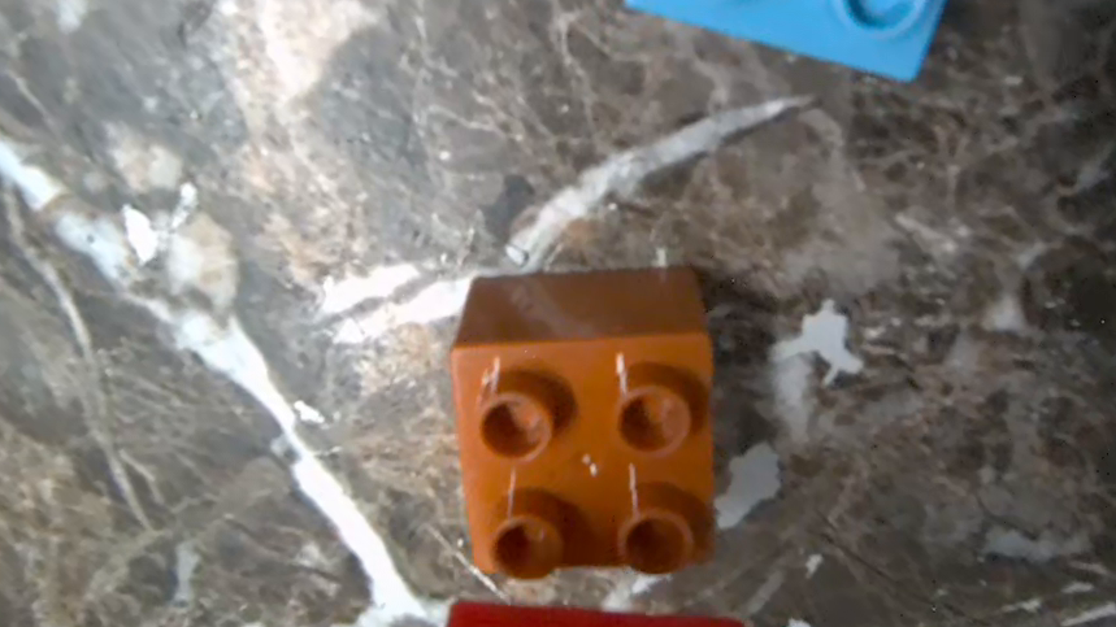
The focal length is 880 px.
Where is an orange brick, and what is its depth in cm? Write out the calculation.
Location: (587, 348)
Edges: (456, 428), (710, 419)
Apparent size = √((710 − 456)² + (428 − 419)²) = 254 px
Actual size ≈ 3.1 cm
Depth = focal length × actual size ÷ apparent size = 880 × 3.1 ÷ 254 = 10.7 cm
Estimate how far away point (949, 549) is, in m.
0.136
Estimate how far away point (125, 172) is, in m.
0.119
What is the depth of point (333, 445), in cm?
13.3
